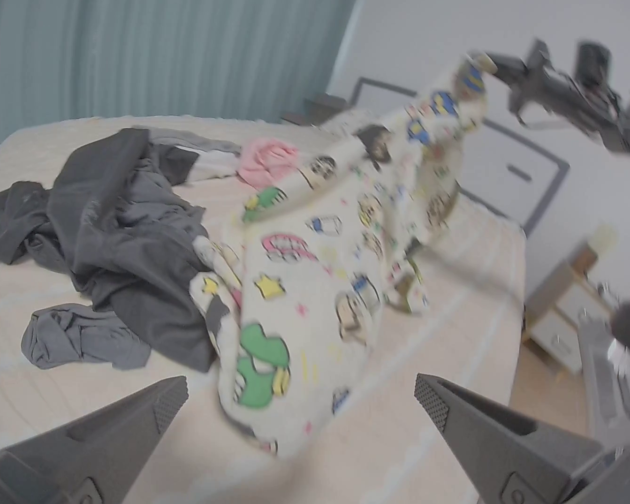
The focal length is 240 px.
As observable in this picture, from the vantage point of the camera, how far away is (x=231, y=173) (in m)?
0.498

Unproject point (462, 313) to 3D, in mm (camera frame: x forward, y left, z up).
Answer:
(344, -233, -94)

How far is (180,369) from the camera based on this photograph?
17.0 centimetres

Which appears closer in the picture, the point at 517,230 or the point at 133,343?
the point at 133,343

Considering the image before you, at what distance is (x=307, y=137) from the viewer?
119.8 cm

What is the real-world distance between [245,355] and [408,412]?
6.68 inches

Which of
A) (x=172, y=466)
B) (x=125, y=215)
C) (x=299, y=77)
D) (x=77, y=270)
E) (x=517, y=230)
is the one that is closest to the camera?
(x=172, y=466)

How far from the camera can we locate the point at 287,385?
5.07 inches

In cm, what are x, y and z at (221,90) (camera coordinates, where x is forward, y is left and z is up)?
(124.5, 54.9, 98.0)

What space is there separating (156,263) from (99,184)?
111mm

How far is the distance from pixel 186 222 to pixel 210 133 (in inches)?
27.53

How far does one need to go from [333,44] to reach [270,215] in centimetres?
208.5

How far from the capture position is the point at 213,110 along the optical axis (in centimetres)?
129.1

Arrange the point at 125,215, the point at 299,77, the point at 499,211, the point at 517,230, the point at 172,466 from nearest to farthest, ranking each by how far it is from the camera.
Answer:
1. the point at 172,466
2. the point at 125,215
3. the point at 517,230
4. the point at 499,211
5. the point at 299,77

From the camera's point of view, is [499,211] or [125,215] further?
[499,211]

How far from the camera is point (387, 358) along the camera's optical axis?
0.786 feet

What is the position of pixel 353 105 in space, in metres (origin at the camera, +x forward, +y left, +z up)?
(1.653, -0.298, 1.094)

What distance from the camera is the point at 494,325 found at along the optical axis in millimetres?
346

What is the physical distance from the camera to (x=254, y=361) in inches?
5.02

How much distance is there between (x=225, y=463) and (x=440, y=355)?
0.252 meters

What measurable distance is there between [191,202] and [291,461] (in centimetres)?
39.6

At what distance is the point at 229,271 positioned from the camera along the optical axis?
185mm

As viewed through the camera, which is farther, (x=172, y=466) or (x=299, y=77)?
(x=299, y=77)
